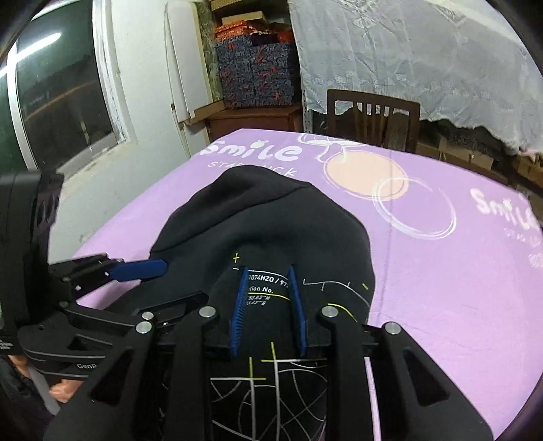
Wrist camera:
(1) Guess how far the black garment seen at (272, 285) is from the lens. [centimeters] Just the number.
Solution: 11.0
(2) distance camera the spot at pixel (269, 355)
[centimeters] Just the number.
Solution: 7.6
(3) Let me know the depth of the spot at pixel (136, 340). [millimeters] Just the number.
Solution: 55
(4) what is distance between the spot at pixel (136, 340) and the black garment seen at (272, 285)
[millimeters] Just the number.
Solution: 75
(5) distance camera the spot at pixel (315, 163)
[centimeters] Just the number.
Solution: 36.6
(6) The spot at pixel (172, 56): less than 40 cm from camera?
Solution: No
